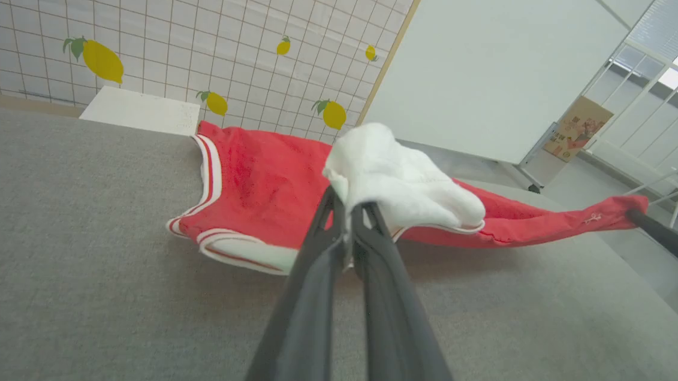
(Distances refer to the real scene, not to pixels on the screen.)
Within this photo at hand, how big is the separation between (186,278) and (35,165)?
0.518ft

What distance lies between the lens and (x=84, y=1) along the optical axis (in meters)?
0.545

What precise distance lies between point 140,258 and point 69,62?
72.1cm

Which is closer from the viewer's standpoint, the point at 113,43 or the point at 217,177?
the point at 217,177

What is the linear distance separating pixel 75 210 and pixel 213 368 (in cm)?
14.7

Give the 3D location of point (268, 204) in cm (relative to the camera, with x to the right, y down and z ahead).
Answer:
(-6.1, 1.2, 25.8)

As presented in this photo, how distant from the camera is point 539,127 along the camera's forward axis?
56.92 inches

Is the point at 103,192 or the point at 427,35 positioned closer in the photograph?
the point at 103,192

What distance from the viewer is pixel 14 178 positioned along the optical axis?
199 millimetres

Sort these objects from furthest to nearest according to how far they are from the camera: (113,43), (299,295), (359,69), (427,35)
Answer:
(427,35) > (359,69) > (113,43) > (299,295)

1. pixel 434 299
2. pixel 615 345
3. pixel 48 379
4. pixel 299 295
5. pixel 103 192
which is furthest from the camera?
pixel 615 345

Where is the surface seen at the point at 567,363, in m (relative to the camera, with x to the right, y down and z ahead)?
(0.210, 0.159, 0.268)

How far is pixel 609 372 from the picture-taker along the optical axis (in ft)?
0.920

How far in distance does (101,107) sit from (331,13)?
0.576 meters

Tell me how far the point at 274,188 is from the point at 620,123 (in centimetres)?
351.7

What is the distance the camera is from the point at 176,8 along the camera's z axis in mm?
600

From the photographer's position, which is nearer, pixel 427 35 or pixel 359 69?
pixel 359 69

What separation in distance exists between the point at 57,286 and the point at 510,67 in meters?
1.375

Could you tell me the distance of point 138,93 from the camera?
27.67 inches

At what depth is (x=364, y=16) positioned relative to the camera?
72.3 centimetres

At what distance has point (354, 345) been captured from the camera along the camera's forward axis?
202 mm

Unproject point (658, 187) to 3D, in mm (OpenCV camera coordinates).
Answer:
(2687, -21, 2348)

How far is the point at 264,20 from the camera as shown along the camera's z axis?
2.180 ft
